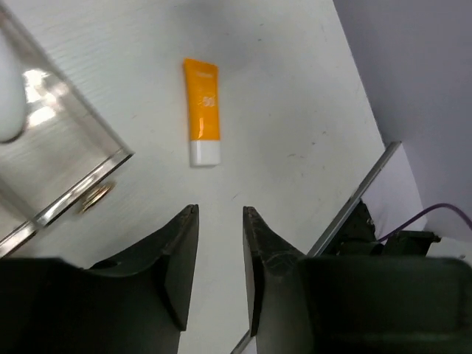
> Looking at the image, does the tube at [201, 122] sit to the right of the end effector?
nope
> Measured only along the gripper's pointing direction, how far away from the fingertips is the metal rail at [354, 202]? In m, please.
0.208
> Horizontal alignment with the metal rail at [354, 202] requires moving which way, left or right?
right
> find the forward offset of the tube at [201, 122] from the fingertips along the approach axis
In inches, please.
6.5
